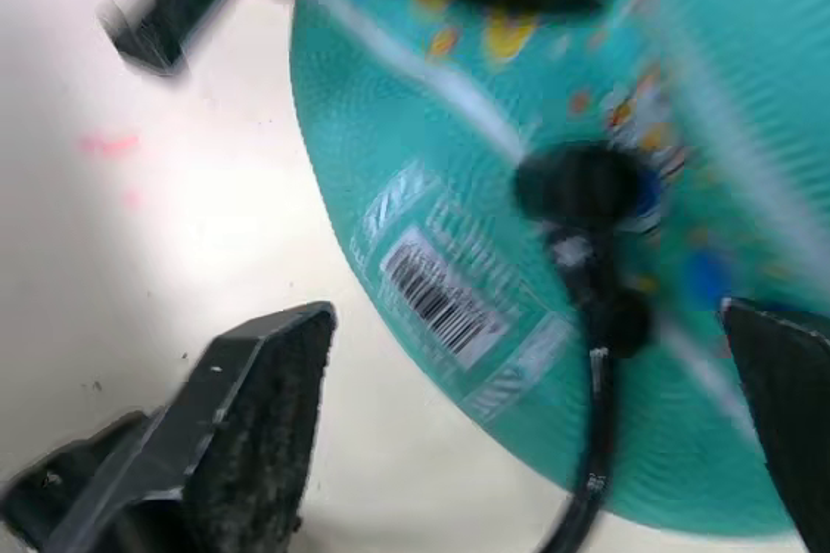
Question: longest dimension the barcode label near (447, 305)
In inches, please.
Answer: 1.3

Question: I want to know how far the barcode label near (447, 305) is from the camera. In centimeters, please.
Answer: 13.2

